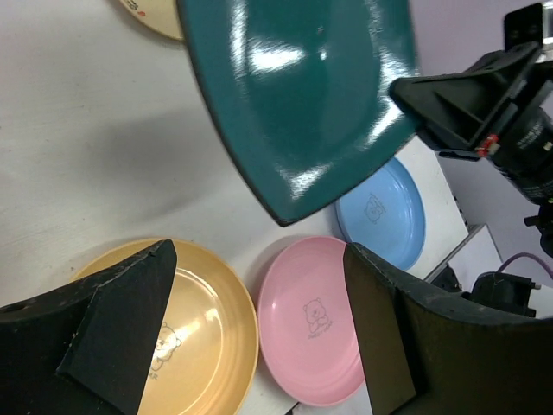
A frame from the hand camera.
Query: How far does the camera sit from the yellow plate at 204,360 (cm)?
Result: 34.2 centimetres
Query: Quick sanity check: is the beige plate at 158,15 closer than 80 centimetres to the end effector tips?
Result: Yes
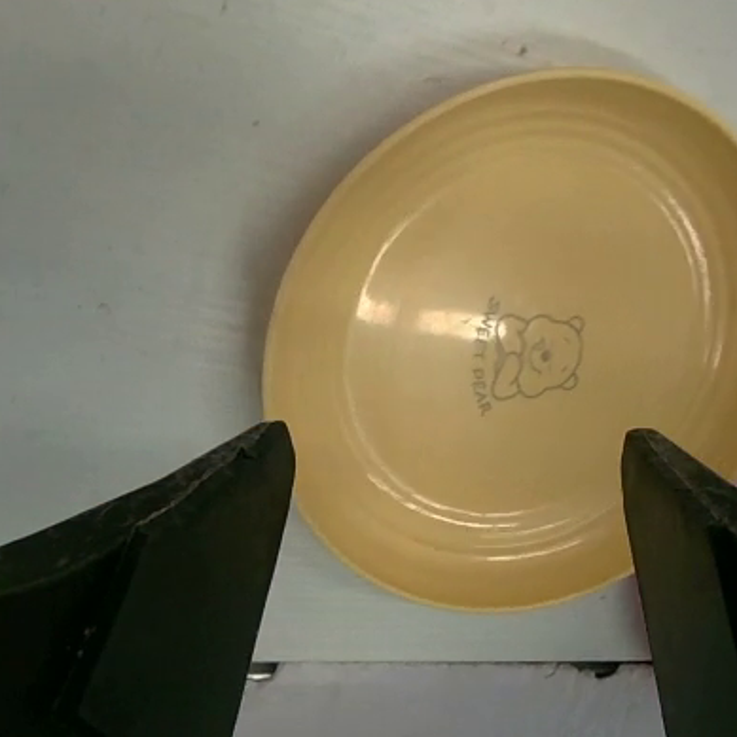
Query: How far does the camera sit from the yellow plate at 552,269 (cm)?
Result: 26.9 centimetres
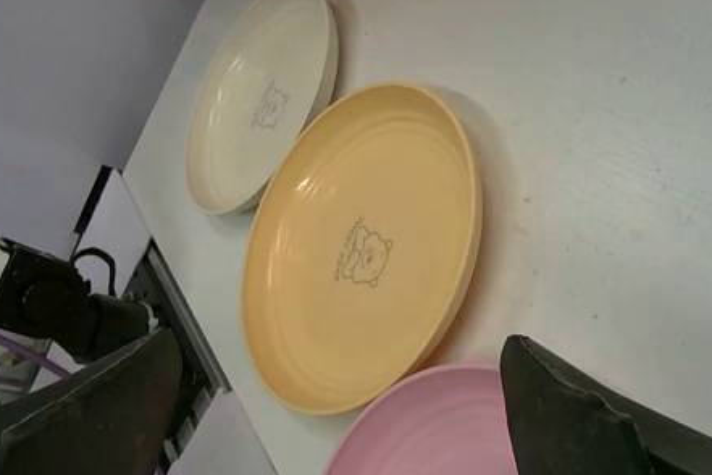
Query: How far does the camera sit from the yellow plate at 370,215 (cm)?
Result: 39.0 centimetres
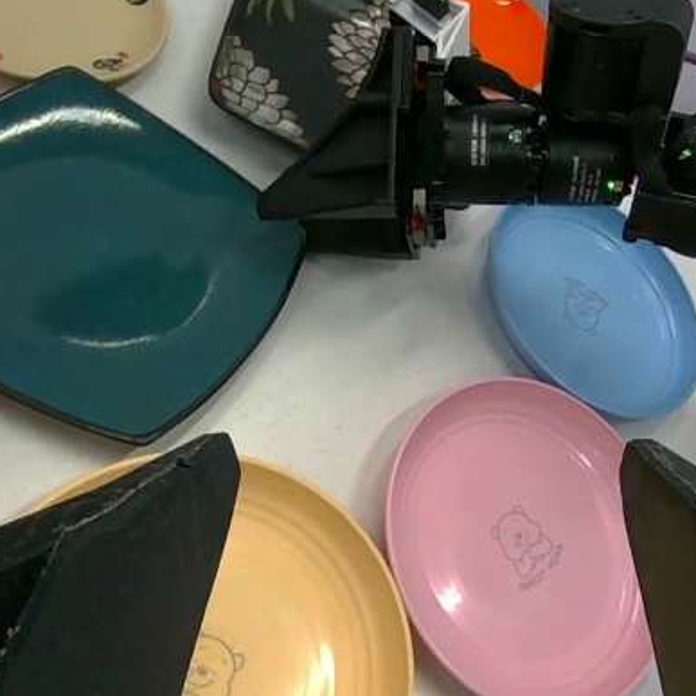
Query: How far does the camera sit from the beige plate at 29,6 (cm)?
Result: 42.5 centimetres
